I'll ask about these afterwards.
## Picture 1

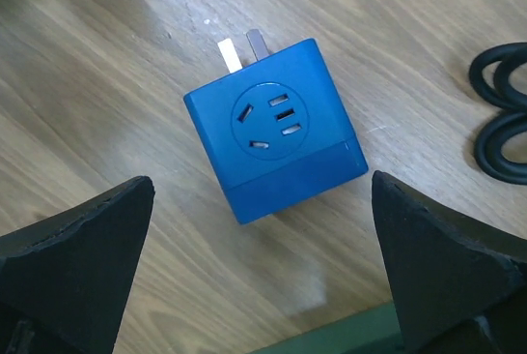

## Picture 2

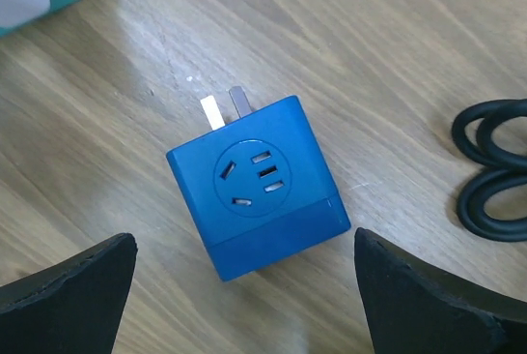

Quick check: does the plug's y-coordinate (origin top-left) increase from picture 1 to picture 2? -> yes
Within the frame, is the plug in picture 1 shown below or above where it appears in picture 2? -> above
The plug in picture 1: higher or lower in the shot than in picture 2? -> higher
